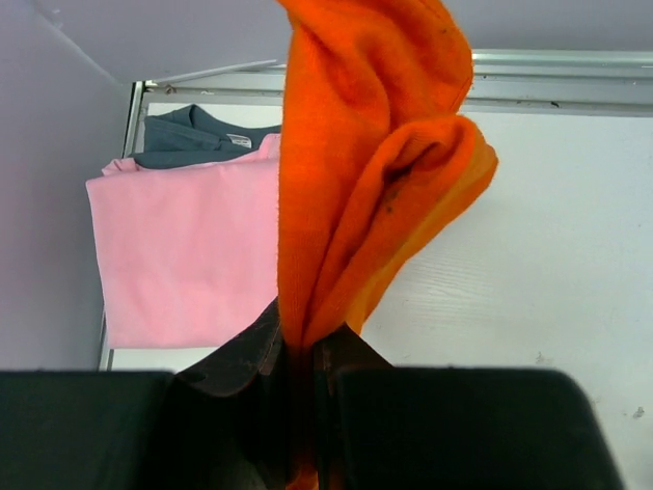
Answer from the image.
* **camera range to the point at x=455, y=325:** 16.6 in
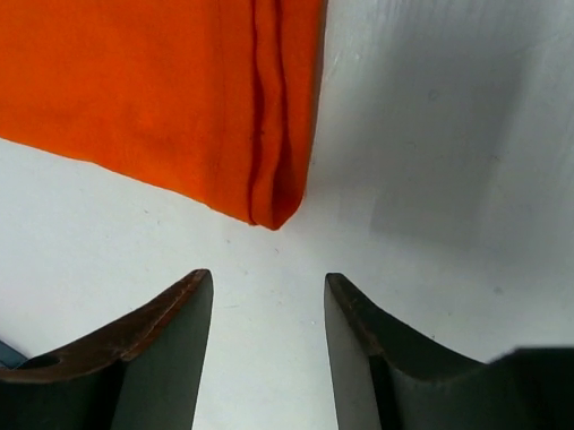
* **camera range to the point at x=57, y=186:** 9.7 in
